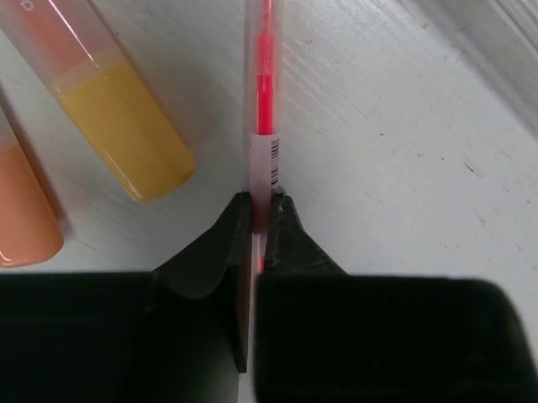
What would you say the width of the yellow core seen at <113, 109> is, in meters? Width-wise, the yellow core seen at <113, 109> comes in at 0.022 m.
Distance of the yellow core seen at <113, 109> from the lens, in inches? The camera is separated from the yellow core seen at <113, 109> by 4.5 in.
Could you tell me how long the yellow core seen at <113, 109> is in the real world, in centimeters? Along its longest axis, the yellow core seen at <113, 109> measures 3.9 cm.
